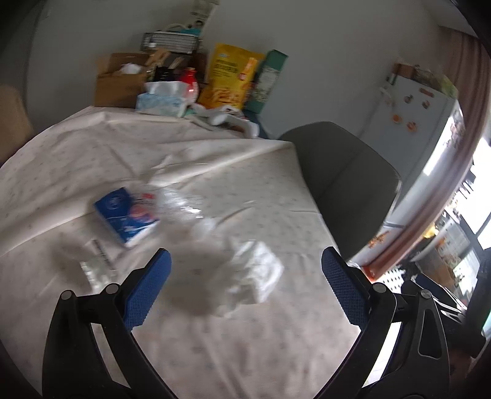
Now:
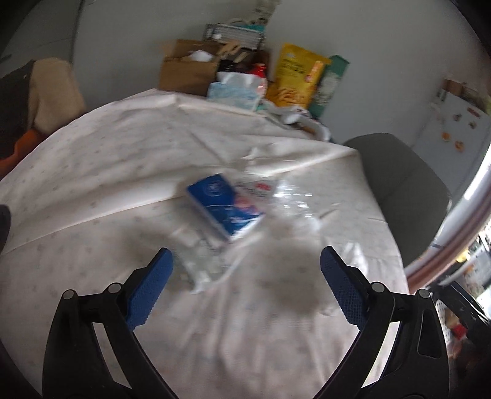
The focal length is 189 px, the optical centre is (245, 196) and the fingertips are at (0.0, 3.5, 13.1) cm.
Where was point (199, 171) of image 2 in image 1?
[110, 186]
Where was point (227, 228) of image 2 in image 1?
[122, 236]
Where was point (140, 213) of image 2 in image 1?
[63, 229]
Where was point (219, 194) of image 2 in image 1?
[117, 206]
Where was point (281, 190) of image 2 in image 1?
[168, 197]
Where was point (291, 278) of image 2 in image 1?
[183, 280]
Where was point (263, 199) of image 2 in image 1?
[153, 207]
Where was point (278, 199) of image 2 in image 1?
[168, 206]
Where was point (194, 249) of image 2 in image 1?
[99, 257]
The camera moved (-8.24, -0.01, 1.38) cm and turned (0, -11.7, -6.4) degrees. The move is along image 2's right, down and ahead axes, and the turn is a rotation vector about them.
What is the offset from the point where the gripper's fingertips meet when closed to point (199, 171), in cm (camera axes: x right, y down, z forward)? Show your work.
In image 1: (110, 186)
Lens distortion: too large to triangulate
Depth by eye ≈ 23.1 cm
Right of the camera = (x - centre x) · depth / focal length = (199 - 245) · 23.1 / 189 = -5.6 cm
Down from the camera = (y - centre y) · depth / focal length = (171 - 196) · 23.1 / 189 = -3.1 cm
Offset = (right, down, depth) - fingertips = (-5.6, -3.1, 23.1) - (0.0, 3.5, 13.1) = (-5.6, -6.6, 10.0) cm
Would closing now pinch that exact spot? no
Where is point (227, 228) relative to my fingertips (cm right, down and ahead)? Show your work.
In image 1: (122, 236)
Lens distortion: too large to triangulate
Depth by eye ≈ 17.7 cm
Right of the camera = (x - centre x) · depth / focal length = (227 - 245) · 17.7 / 189 = -1.7 cm
Down from the camera = (y - centre y) · depth / focal length = (228 - 196) · 17.7 / 189 = 3.0 cm
Offset = (right, down, depth) - fingertips = (-1.7, 3.0, 17.7) - (0.0, 3.5, 13.1) = (-1.7, -0.5, 4.6) cm
Would closing now pinch that exact spot? no
